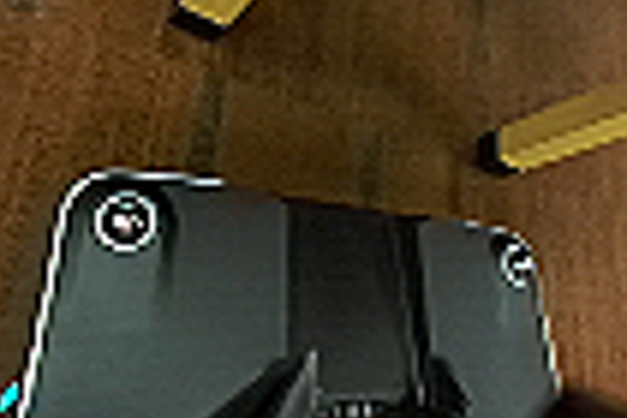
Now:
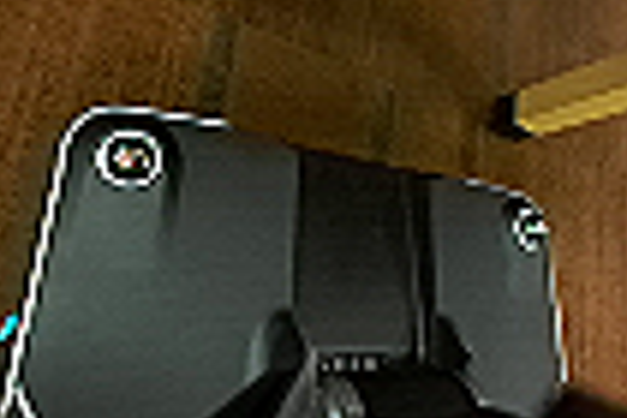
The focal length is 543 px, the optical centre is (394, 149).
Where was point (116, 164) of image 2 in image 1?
[114, 227]
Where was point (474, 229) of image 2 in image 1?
[463, 269]
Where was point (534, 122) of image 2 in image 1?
[517, 158]
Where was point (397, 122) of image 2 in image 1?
[383, 165]
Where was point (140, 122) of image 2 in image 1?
[135, 186]
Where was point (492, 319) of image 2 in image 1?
[486, 358]
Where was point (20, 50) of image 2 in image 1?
[15, 117]
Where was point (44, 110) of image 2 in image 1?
[39, 174]
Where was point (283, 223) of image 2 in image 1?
[276, 275]
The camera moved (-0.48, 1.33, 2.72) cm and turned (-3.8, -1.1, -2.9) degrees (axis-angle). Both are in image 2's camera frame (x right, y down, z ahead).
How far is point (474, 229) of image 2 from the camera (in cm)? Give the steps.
Match in image 1: (463, 269)
Lens distortion: small
With the camera's turn undone = (463, 269) rotated by (3.8, 1.1, 2.9) degrees = (467, 236)
Parallax in x = 467 - 474 = -7 px, too small to triangulate
Estimated depth: about 72.8 cm
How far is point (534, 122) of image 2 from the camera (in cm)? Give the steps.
Match in image 1: (517, 158)
Lens distortion: small
With the camera's turn undone = (517, 158) rotated by (3.8, 1.1, 2.9) degrees = (528, 128)
Parallax in x = 528 - 534 = -6 px, too small to triangulate
Estimated depth: about 112.5 cm
